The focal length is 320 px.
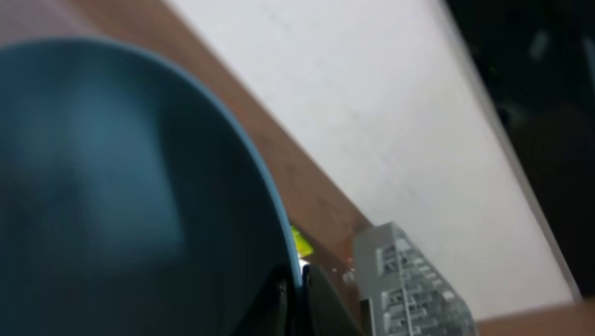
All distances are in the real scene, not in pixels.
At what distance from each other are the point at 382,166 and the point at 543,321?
2.657ft

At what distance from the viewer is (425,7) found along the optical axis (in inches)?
20.62

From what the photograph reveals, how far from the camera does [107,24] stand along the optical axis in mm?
415

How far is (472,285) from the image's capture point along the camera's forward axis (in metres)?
0.988

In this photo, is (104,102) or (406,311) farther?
(406,311)

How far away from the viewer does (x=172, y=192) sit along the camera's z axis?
0.417 feet

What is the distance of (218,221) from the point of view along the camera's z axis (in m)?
0.120

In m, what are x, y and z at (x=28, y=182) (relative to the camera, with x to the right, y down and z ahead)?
(-0.111, 0.006, 0.128)

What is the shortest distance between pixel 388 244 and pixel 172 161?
1.979ft

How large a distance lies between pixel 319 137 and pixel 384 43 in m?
0.234

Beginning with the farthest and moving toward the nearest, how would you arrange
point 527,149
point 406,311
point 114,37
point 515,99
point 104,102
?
point 527,149 → point 515,99 → point 406,311 → point 114,37 → point 104,102

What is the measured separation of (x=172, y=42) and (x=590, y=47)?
2.405 feet

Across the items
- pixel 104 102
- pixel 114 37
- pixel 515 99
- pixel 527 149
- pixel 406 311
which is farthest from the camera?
pixel 527 149

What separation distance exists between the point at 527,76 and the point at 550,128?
0.146 meters

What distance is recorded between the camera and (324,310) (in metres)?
0.064

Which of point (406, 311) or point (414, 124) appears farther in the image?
point (414, 124)

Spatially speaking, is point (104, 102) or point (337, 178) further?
point (337, 178)

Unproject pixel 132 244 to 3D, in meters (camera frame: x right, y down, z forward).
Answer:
(-0.069, 0.032, 0.131)

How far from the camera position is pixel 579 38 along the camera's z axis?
555mm

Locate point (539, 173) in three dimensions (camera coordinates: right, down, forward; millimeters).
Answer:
(567, 12, 731)

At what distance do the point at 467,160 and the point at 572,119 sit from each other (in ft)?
0.703

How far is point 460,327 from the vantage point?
2.728 ft

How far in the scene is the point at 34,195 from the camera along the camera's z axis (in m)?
0.130
